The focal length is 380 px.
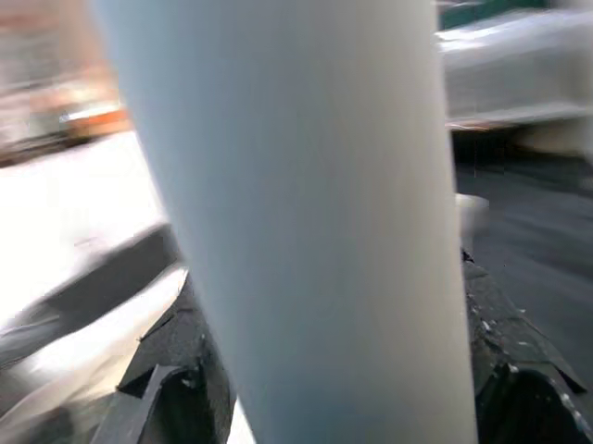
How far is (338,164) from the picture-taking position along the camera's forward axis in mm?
47

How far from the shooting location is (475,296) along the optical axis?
2.79 inches

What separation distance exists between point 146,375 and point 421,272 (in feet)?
0.152

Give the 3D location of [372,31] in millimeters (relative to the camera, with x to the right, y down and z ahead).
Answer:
(9, -22, 43)

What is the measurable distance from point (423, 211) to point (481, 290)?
0.031 m

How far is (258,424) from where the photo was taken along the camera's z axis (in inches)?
2.45

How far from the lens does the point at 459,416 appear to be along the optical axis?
0.061 metres

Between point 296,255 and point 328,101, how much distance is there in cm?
2.0

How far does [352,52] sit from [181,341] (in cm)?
5.3

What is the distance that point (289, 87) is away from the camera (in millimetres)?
44

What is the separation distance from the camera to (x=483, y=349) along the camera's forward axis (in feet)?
0.204

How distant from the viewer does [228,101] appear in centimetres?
4.5

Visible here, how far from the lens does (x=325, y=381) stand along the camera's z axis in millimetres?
55

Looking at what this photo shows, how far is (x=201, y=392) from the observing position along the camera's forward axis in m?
0.064

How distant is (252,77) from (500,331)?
58mm

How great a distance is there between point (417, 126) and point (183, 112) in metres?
0.030

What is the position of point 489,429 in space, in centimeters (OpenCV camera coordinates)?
(3.2, 3.6, 6.4)

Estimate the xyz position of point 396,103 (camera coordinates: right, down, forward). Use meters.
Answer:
(0.012, -0.014, 0.046)
